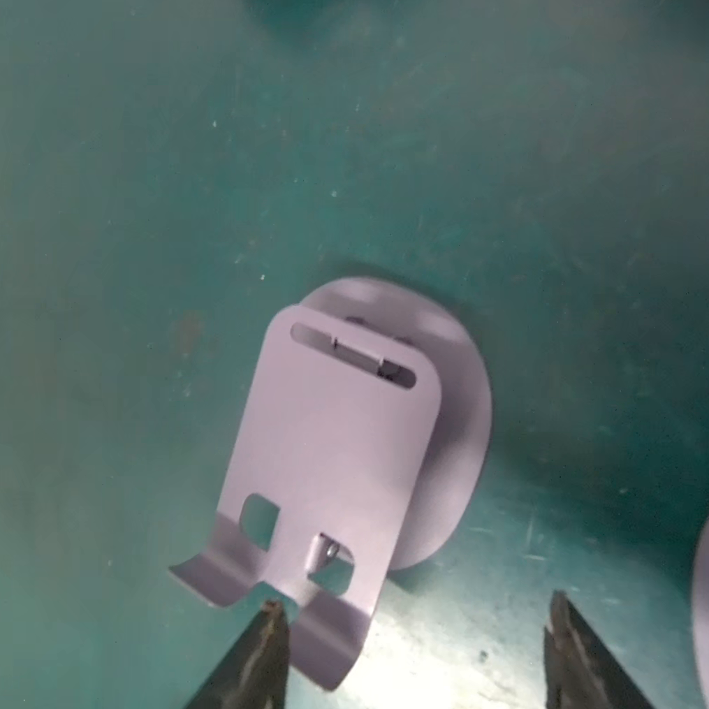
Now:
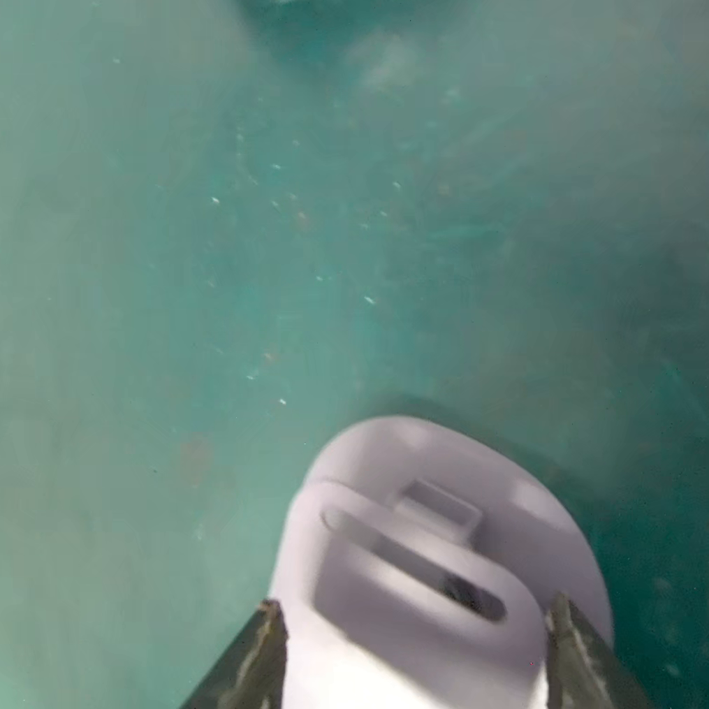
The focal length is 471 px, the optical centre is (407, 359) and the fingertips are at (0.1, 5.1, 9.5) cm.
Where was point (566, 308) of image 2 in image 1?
[470, 189]
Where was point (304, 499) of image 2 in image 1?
[278, 329]
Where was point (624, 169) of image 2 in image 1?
[511, 94]
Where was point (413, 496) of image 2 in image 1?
[357, 321]
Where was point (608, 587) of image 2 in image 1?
[491, 377]
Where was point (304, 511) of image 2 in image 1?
[278, 331]
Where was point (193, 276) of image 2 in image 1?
[189, 187]
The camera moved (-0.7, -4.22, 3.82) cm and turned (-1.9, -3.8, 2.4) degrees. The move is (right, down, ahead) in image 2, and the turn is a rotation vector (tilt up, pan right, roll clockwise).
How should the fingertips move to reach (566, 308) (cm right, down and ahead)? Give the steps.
In image 1: (470, 189)
Lens distortion: small, but non-square pixels can throw off triangulation
Depth ≈ 9.7 cm
Right of the camera = (x - centre x) * depth / focal length = (566 - 407) * 9.7 / 471 = 3.3 cm
Down from the camera = (y - centre y) * depth / focal length = (308 - 359) * 9.7 / 471 = -1.1 cm
From the fingertips = (right, down, depth) - fingertips = (3.3, -1.1, 9.7) - (0.1, 5.1, 9.5) = (3.2, -6.2, 0.2) cm
Would closing now pinch that exact spot? no
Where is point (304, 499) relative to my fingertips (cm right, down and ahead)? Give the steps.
In image 1: (278, 329)
Lens distortion: small
With the camera's turn undone = (278, 329) rotated by (1.9, 3.8, -2.4) degrees = (309, 319)
Shift in y = 319 - 499 = -180 px
Pixels from centre = 319 - 359 = -40 px
Depth = (focal length * move down - pixels from centre * move ahead) / shift = (471 * (-4.22) - (-40) * 3.82) / (-180) = (-1987.62 - (-152.8)) / (-180) = -1834.82 / (-180) = 10.2 cm
Right of the camera ≈ -2.2 cm
Down from the camera ≈ 2.8 cm
From the fingertips = (right, down, depth) - fingertips = (-2.2, 2.8, 10.2) - (0.1, 5.1, 9.5) = (-2.3, -2.3, 0.7) cm
Would closing now pinch that exact spot? no
